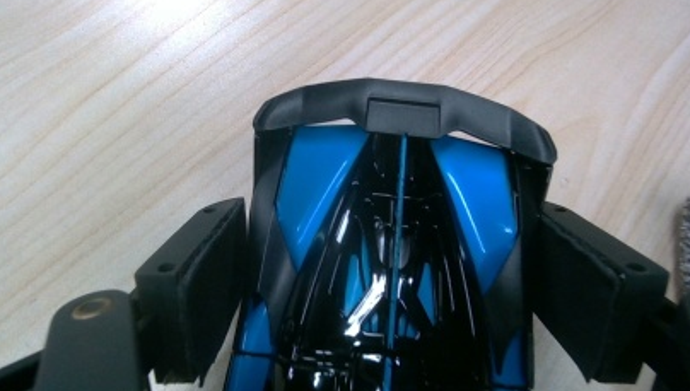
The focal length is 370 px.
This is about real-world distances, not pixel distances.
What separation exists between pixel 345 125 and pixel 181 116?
7.3 centimetres

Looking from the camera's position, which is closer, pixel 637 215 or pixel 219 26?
pixel 637 215

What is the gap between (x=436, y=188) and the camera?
7.7 centimetres

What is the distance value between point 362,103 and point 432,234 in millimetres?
31

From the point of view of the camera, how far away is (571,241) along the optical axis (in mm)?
71

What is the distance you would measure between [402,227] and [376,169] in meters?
0.01

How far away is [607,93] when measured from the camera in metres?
0.13

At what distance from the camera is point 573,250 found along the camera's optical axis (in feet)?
0.23

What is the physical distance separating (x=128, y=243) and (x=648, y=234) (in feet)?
0.52

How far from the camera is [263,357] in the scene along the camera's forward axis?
0.07m

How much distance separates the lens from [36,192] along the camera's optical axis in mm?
114

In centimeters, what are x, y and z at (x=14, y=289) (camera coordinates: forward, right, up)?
(10.4, -9.4, -2.7)

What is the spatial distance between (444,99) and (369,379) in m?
0.06

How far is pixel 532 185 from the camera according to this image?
7.9 centimetres

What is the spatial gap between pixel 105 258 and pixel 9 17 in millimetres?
107

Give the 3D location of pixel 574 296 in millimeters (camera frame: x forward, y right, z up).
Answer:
(69, 43, -19)

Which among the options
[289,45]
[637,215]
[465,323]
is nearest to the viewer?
[465,323]

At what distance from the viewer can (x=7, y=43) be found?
13.4 centimetres

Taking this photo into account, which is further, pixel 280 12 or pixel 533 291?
pixel 280 12

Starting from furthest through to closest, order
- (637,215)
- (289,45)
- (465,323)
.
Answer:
(289,45) → (637,215) → (465,323)

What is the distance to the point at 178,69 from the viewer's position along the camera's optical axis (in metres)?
0.13

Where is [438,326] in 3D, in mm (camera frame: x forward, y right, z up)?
(73, 18, -26)

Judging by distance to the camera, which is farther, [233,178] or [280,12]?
[280,12]
